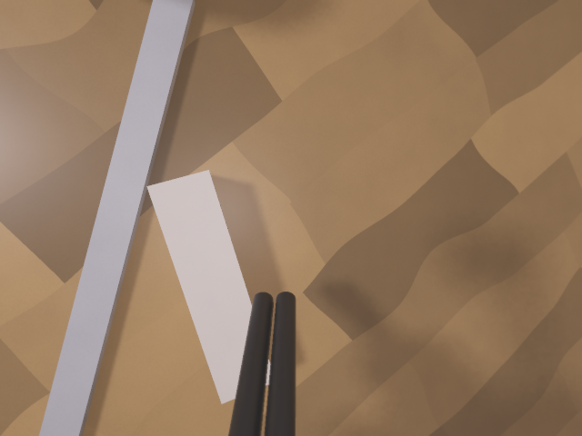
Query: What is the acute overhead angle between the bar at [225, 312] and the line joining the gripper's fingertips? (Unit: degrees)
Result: About 75 deg.
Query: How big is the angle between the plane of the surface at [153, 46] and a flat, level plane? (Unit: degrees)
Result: About 0 deg.
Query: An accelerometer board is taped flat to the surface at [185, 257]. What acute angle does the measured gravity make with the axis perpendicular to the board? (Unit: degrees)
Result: About 0 deg.
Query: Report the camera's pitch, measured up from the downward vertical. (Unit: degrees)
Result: About 13 deg.
